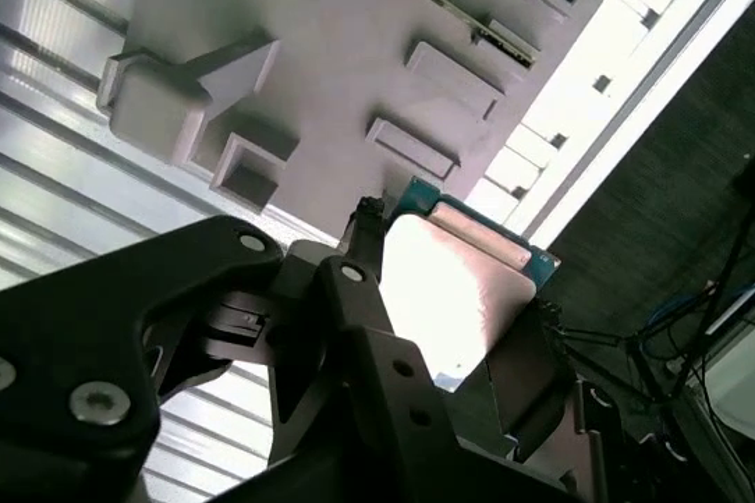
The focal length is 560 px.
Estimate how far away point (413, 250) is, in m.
0.14
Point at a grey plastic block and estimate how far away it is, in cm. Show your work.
Location: (429, 63)
Edge pixels: (412, 50), (492, 106)
Size in the image = sqrt((492 - 412)^2 + (106 - 50)^2) = 98 px
Physical size: about 5.4 cm
Distance from the camera = focal length * physical size / size in the image = 560 * 5.4 / 98 = 30.9 cm
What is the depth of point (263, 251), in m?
0.10
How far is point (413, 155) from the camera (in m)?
0.33
